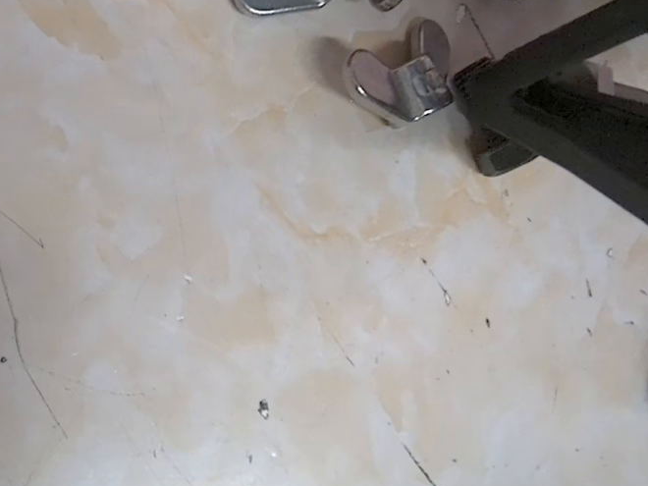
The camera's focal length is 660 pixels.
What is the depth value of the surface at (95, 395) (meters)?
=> 0.161 meters
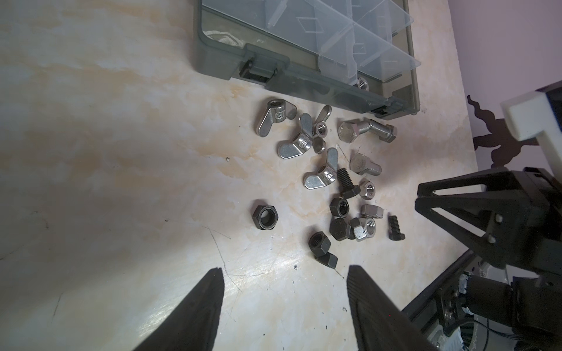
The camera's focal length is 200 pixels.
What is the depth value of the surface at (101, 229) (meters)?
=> 0.128 meters
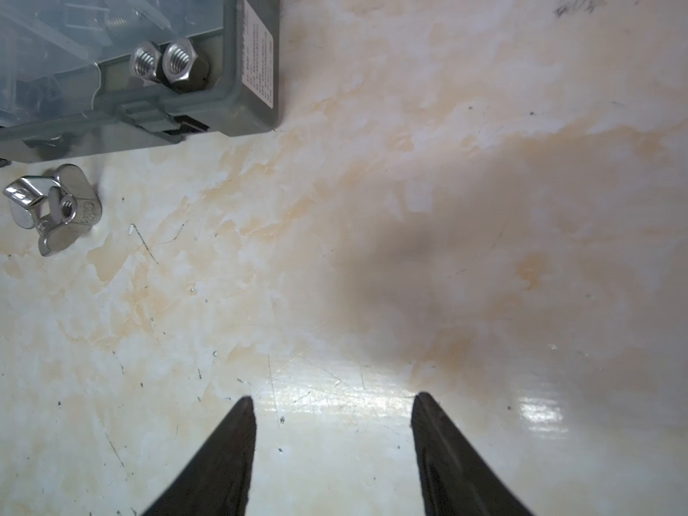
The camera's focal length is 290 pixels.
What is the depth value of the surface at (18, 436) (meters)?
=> 0.235 meters
